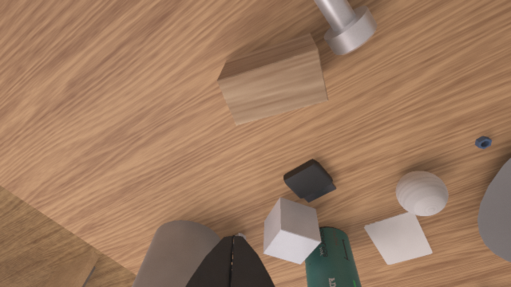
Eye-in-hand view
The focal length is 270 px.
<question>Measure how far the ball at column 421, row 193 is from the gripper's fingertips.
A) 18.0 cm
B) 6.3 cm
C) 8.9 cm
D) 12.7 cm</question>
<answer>A</answer>
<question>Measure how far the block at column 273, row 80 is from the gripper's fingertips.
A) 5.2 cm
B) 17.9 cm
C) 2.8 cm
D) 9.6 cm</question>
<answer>D</answer>
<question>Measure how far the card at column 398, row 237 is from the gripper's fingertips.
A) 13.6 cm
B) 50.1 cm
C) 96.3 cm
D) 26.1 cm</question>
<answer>D</answer>
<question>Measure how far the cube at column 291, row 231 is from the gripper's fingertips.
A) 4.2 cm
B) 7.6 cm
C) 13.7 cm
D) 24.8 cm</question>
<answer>C</answer>
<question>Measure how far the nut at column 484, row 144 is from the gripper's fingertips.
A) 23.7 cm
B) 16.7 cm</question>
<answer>A</answer>
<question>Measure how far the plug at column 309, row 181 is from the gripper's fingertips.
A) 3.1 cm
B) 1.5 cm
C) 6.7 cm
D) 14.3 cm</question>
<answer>D</answer>
